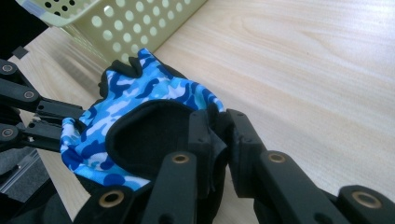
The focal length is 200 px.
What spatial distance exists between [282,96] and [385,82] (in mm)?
70

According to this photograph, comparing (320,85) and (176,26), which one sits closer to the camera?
(320,85)

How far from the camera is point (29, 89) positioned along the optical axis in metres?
0.135

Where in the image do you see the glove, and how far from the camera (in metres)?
[140, 112], 0.095 metres

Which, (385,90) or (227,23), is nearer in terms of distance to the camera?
(385,90)

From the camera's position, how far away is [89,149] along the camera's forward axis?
8.7 centimetres

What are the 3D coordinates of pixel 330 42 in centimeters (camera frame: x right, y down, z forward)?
(11.8, -6.1, 17.7)

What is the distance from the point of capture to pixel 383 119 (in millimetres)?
134

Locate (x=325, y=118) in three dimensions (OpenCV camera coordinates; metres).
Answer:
(0.093, 0.004, 0.146)

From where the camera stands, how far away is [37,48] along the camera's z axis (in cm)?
36.5

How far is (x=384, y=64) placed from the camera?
0.502ft

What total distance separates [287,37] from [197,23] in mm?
111

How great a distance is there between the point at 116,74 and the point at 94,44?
107 millimetres

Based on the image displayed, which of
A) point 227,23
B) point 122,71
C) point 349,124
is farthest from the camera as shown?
point 227,23

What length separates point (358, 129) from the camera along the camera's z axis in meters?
0.135

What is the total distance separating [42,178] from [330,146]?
1.369 meters

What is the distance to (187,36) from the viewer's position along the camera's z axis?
0.244 metres

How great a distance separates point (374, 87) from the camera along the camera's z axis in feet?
0.480
